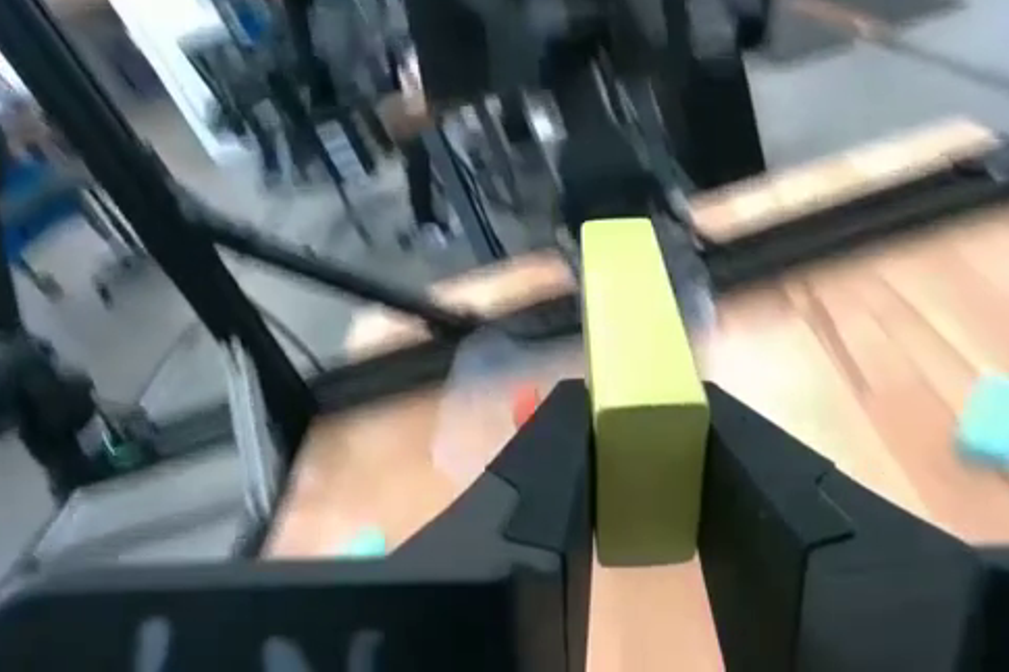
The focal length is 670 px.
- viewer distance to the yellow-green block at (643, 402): 84 millimetres
